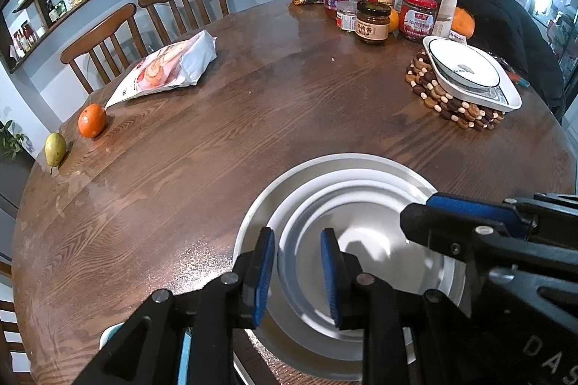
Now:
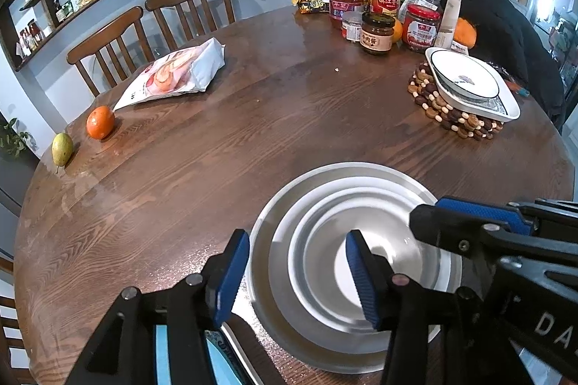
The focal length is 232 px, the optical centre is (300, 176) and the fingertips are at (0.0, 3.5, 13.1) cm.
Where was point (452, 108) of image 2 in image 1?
[452, 97]
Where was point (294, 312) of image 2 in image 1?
[284, 315]
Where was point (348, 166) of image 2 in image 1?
[343, 158]
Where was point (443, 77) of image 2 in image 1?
[442, 65]
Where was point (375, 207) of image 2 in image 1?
[373, 202]
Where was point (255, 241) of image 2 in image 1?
[243, 238]
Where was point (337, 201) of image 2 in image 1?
[332, 196]
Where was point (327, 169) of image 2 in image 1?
[321, 161]
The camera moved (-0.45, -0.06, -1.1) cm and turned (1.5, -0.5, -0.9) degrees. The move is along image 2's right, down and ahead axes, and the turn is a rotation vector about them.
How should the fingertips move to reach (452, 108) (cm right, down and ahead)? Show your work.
Match in image 1: (452, 97)
Lens distortion: too large to triangulate
Estimated depth ≈ 24.1 cm
Right of the camera ≈ 19.5 cm
Down from the camera ≈ -8.7 cm
Offset = (right, down, depth) − fingertips = (19.5, -8.7, 24.1) − (0.0, 3.5, 13.1) = (19.5, -12.2, 11.0) cm
If I closed now, would that point be between the fingertips? no
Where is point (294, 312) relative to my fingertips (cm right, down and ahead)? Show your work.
Match in image 1: (284, 315)
Lens distortion: too large to triangulate
Estimated depth ≈ 11.3 cm
Right of the camera ≈ -0.3 cm
Down from the camera ≈ 7.5 cm
Offset = (right, down, depth) − fingertips = (-0.3, 7.5, 11.3) − (0.0, 3.5, 13.1) = (-0.3, 4.0, -1.8) cm
If I closed now, would that point be between the fingertips? no
